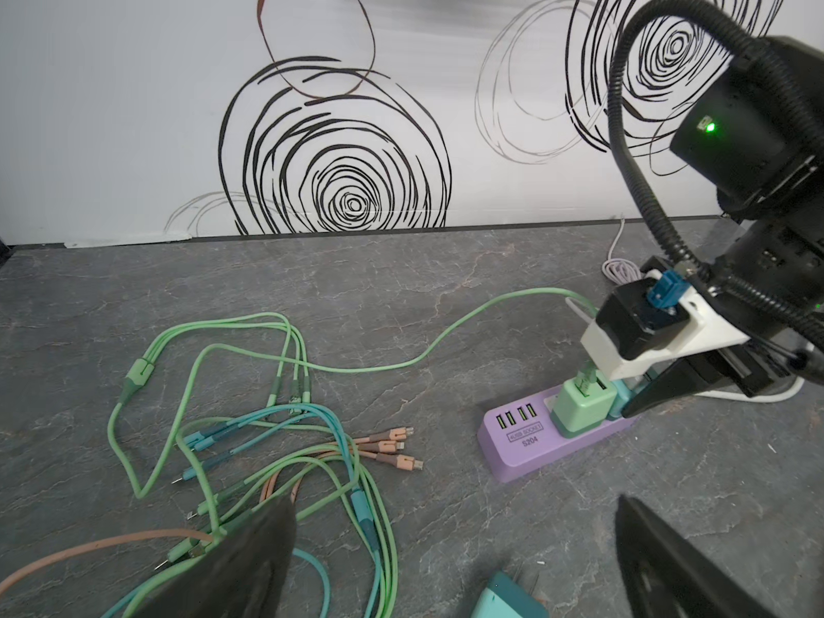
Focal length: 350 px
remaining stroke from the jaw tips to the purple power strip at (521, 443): 15 cm
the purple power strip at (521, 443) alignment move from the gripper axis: right 6 cm and down 13 cm
